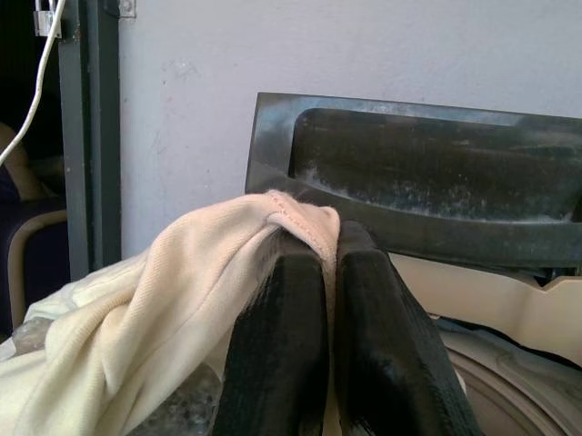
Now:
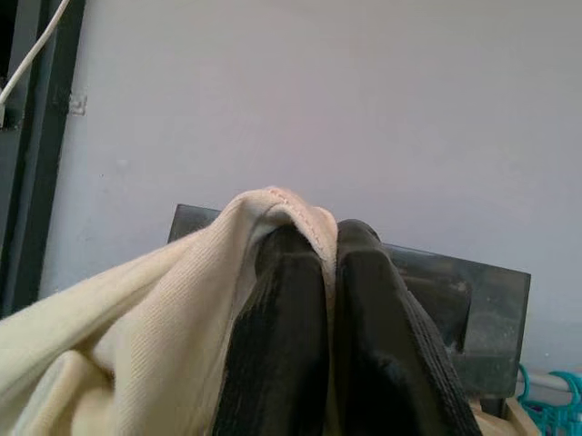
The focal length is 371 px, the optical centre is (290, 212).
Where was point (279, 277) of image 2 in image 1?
on the gripper
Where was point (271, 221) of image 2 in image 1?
moved
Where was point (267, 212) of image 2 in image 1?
moved
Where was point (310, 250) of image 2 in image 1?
on the gripper
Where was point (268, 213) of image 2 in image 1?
moved
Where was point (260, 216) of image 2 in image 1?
moved
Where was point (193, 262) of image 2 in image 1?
moved
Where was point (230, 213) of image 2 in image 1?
moved
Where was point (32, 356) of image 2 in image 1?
moved
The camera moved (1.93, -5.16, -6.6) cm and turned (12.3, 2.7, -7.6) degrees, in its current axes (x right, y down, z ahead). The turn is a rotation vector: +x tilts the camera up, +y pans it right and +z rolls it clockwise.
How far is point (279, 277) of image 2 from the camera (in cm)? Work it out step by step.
Match in image 1: it moves with the camera, so can't triangulate
Estimated depth ≈ 6.5 cm
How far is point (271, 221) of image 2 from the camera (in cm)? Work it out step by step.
Match in image 1: it moved, so can't triangulate
Estimated depth ≈ 8.7 cm
